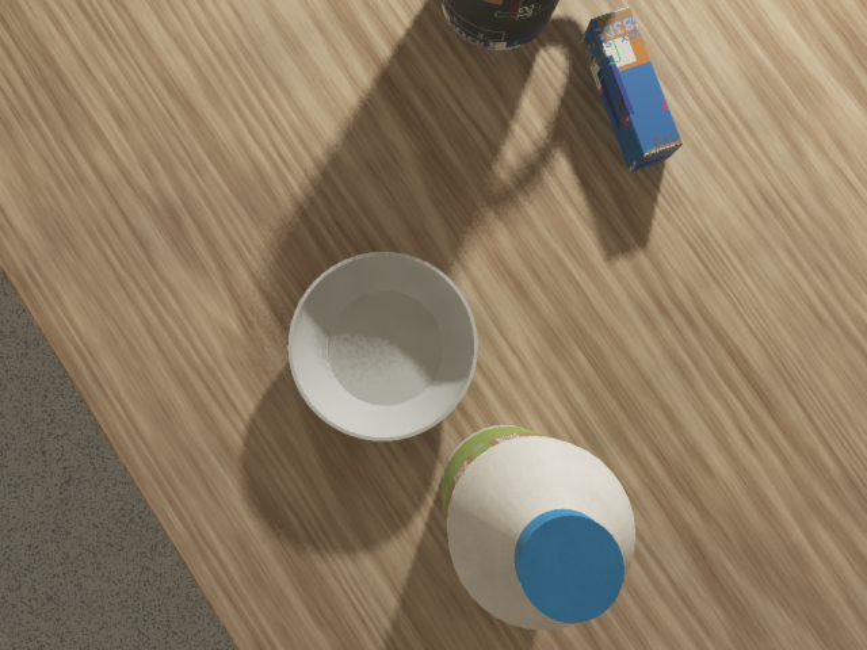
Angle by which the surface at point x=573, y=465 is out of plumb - 29 deg
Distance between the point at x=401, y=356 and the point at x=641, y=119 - 17.5 centimeters
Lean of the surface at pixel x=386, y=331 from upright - 90 deg
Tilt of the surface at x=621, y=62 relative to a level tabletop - 0 deg
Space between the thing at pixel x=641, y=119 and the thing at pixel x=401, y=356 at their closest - 11.7 centimeters
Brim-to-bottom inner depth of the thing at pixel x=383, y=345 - 2.1 centimeters
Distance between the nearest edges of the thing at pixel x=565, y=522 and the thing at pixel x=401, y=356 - 1.6 centimeters
